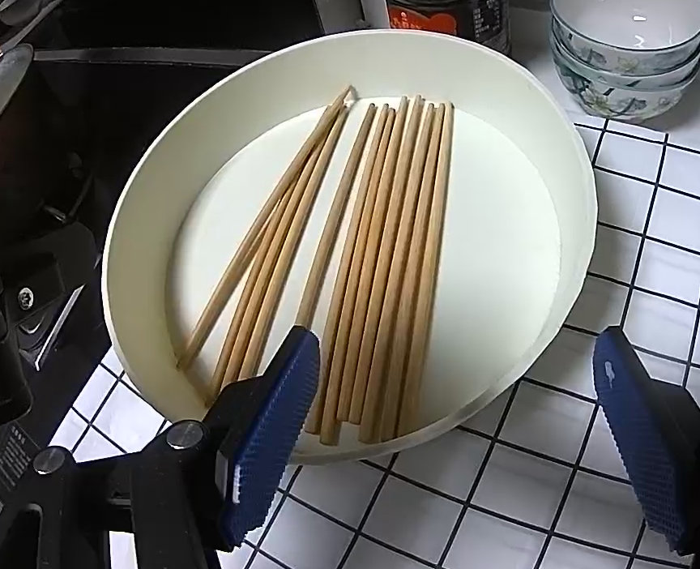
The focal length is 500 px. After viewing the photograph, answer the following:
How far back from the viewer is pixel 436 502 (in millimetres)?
247

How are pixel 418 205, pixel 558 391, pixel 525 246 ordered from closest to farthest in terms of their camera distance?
1. pixel 558 391
2. pixel 525 246
3. pixel 418 205

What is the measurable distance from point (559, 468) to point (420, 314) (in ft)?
0.38

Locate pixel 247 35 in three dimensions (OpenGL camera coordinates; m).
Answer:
(-0.116, 0.248, -0.461)

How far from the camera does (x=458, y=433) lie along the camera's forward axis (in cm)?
26.2

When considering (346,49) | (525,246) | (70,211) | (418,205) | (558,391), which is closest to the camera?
(558,391)

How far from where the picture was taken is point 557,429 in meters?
0.25

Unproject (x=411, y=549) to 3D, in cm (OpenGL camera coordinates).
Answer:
(2.6, -14.2, -23.7)

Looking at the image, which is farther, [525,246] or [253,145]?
[253,145]

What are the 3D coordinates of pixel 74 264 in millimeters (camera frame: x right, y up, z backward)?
(-80, 3, -129)

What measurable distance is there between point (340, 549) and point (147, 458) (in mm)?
201

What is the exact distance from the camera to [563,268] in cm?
25.0

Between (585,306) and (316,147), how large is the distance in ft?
0.71

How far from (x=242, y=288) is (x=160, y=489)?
0.25m

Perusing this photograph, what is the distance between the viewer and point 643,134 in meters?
0.30

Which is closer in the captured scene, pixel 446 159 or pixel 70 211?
pixel 446 159

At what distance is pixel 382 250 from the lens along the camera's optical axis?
0.30 metres

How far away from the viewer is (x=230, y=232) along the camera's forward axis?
340 mm

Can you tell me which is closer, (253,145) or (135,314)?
(135,314)

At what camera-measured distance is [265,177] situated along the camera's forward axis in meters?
0.36

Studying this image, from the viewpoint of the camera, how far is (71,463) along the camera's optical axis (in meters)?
0.08

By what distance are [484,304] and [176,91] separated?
419 mm

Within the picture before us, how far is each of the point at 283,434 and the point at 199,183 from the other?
0.984 ft
